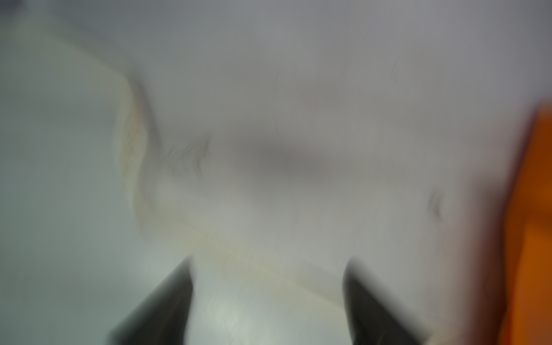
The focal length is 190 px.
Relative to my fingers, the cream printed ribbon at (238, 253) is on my left.
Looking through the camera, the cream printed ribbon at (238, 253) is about 17.3 centimeters away.
